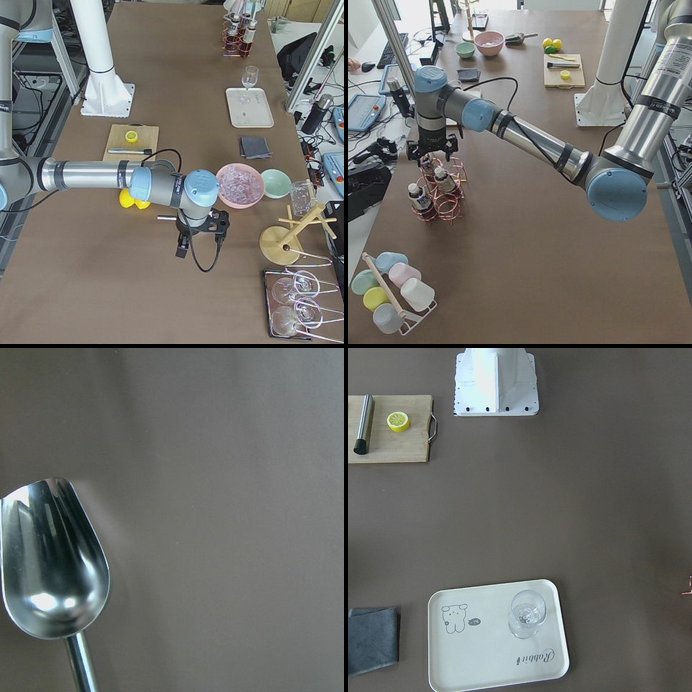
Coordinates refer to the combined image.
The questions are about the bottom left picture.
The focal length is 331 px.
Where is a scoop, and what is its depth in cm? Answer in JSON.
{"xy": [54, 564], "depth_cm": 31.0}
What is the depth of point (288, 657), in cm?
35.5
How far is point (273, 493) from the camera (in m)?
0.337
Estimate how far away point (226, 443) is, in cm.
33.0
